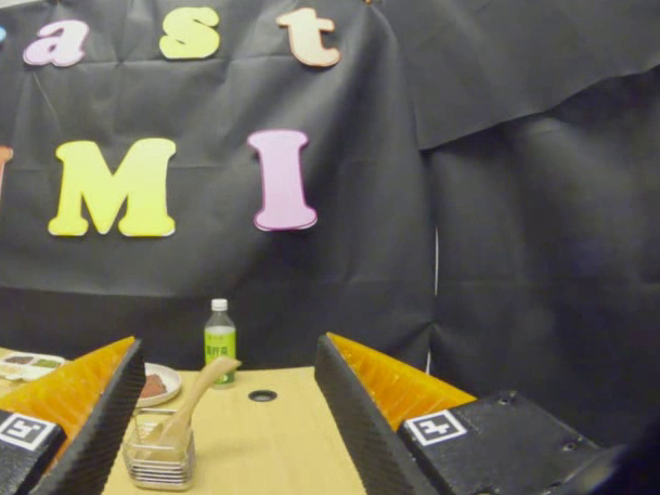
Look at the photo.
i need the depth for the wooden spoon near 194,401 I'd say 0.354 metres.
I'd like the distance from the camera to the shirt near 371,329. I can't spot any shirt.
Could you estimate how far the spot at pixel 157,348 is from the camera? About 0.784 metres.
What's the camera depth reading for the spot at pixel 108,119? 0.775 metres or so.
